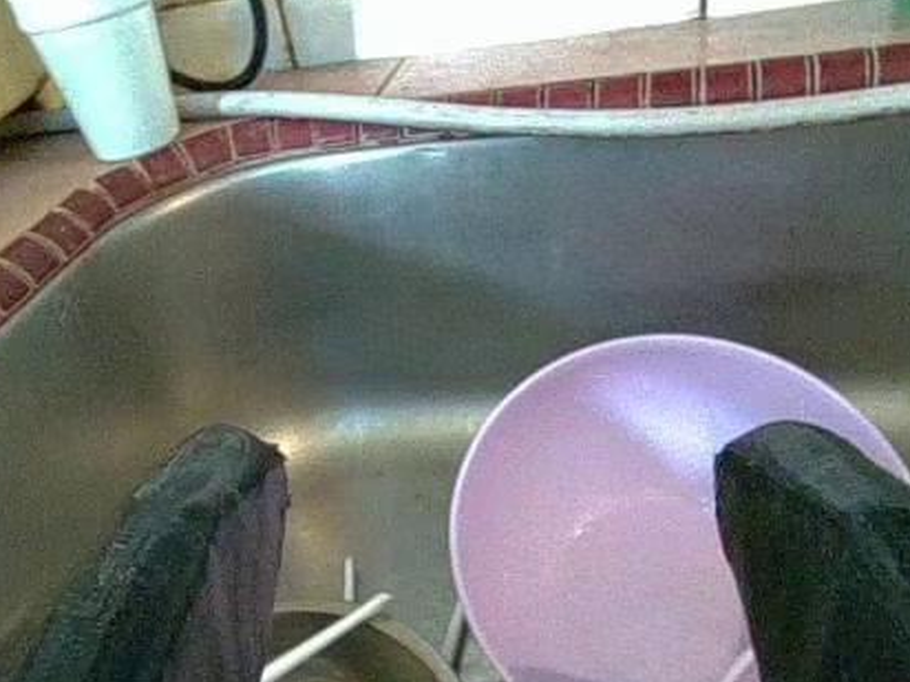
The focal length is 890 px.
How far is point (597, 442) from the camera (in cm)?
30.3
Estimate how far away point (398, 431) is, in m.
0.395
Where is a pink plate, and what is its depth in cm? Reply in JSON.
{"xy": [593, 574], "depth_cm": 28.0}
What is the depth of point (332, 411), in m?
0.398
